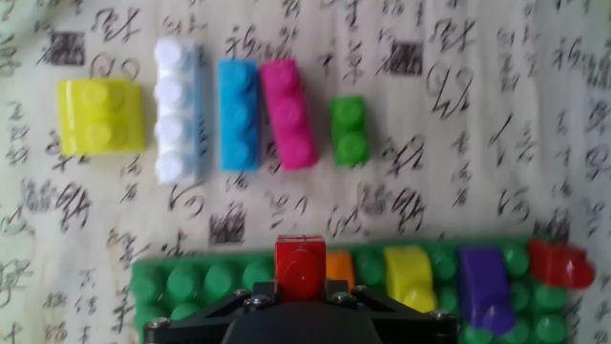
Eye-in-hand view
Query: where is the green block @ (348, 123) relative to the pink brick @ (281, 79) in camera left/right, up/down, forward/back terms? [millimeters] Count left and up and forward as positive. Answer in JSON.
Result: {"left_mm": -56, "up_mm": -32, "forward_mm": 25}
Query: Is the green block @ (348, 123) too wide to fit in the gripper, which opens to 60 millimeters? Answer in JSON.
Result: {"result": false}
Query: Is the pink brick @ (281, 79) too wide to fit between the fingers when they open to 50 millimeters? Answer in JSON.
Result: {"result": false}
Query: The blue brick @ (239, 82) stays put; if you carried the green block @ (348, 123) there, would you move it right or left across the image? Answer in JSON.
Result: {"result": "left"}
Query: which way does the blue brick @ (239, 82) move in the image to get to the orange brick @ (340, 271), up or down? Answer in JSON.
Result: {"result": "down"}
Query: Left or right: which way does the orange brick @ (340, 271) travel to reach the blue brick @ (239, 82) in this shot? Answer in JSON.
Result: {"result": "left"}
